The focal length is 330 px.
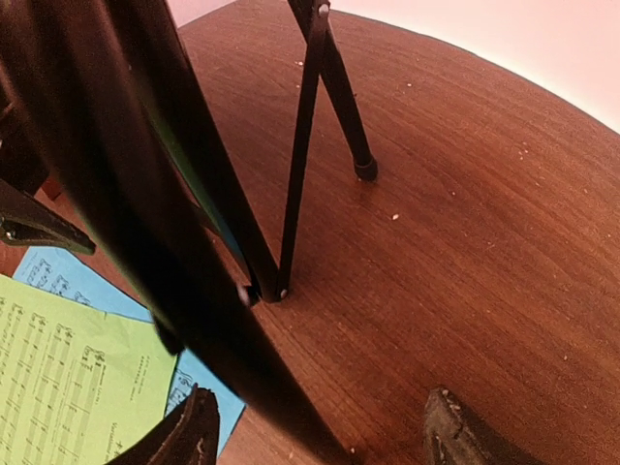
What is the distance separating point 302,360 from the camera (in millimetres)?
188

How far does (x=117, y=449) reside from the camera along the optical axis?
15.9 centimetres

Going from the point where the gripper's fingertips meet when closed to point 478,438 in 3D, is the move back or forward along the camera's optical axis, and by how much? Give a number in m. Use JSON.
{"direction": "back", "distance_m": 0.034}

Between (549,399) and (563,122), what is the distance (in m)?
0.286

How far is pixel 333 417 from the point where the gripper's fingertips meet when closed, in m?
0.092

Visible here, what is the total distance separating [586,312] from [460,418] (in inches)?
7.48

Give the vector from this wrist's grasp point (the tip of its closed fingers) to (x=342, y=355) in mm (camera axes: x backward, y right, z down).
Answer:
(-95, 15, 20)

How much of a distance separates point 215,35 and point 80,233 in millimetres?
465

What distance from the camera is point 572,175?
0.237m

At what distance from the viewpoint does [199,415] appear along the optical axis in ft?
0.255

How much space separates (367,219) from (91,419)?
253 mm

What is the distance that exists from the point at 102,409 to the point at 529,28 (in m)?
0.576

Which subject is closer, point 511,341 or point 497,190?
point 511,341

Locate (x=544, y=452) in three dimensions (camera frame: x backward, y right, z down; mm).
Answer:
(-132, 139, 134)

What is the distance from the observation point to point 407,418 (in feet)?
0.530

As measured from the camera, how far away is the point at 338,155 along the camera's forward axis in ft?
0.904

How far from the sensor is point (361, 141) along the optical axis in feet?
0.682

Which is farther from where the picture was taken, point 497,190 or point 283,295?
point 497,190

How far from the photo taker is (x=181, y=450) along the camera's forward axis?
6.5 cm

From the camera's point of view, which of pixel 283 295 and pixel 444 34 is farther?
pixel 444 34

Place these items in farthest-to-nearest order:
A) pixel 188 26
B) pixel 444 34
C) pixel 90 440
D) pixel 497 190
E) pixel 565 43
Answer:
pixel 188 26 → pixel 444 34 → pixel 565 43 → pixel 497 190 → pixel 90 440

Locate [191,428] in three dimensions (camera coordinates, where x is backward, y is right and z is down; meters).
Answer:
(-0.072, -0.033, 0.052)

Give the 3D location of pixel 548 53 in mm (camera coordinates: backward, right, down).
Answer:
(-297, 293, -221)

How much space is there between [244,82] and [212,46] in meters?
0.157

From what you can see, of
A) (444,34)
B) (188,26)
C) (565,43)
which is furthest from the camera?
(188,26)

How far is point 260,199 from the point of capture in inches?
10.23

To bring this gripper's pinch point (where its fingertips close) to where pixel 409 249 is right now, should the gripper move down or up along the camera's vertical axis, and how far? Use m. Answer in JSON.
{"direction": "up", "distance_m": 0.041}
